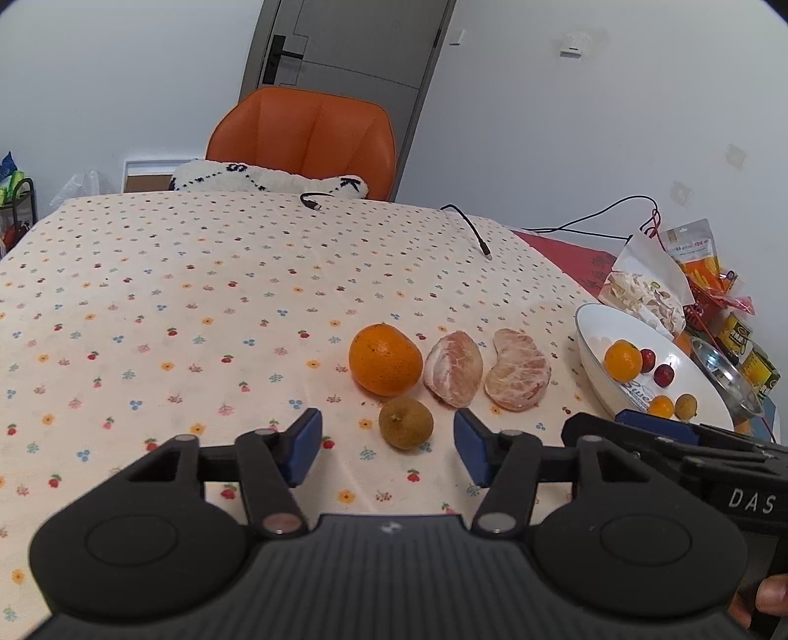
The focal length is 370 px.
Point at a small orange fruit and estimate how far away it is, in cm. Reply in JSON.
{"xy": [622, 356], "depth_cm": 28.0}
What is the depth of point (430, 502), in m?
0.161
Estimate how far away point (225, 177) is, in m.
0.708
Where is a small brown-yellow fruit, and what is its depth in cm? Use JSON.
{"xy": [406, 421], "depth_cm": 17.4}
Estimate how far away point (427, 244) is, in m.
0.443
